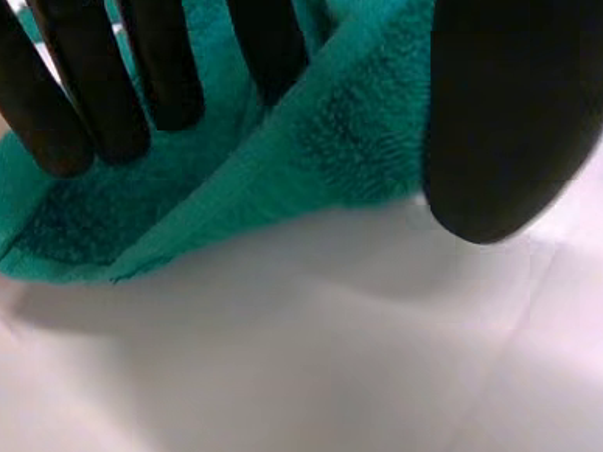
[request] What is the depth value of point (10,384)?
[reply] 16.2 centimeters
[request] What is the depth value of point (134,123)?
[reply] 12.9 centimeters
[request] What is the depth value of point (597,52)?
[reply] 6.9 centimeters
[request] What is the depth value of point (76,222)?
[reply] 15.2 centimeters
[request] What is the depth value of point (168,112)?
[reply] 14.1 centimeters
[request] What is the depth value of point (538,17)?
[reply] 6.7 centimeters
